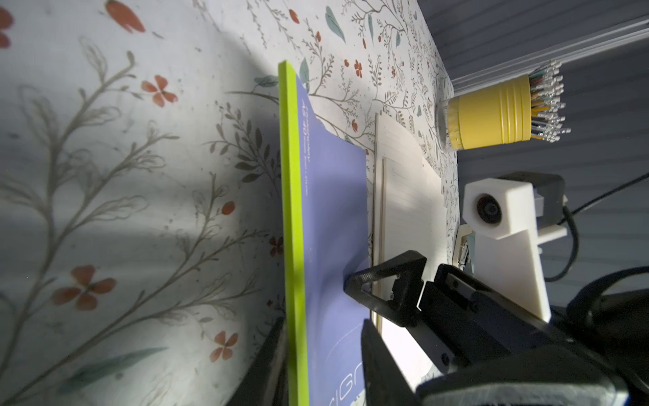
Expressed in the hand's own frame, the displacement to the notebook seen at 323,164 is 1 mm left, 37 mm up and 95 mm forward.
